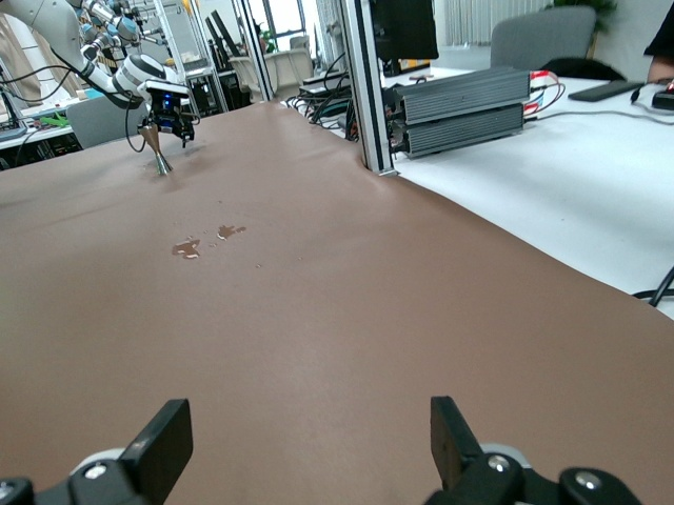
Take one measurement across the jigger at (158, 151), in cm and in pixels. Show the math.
Real span ≈ 12.1 cm
Edge pixels: (146, 125), (167, 171)
Span in pixels = √((167 − 146)² + (171 − 125)²) = 51 px
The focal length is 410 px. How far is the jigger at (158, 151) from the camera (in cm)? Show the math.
Distance from the camera = focal length × real span ÷ span in pixels = 410 × 12.1 ÷ 51 = 97.3 cm
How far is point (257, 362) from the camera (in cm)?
38.8
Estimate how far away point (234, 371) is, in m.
0.383
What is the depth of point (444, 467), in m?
0.130
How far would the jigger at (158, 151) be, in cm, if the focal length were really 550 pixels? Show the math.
Distance from the camera = focal length × real span ÷ span in pixels = 550 × 12.1 ÷ 51 = 130.5 cm
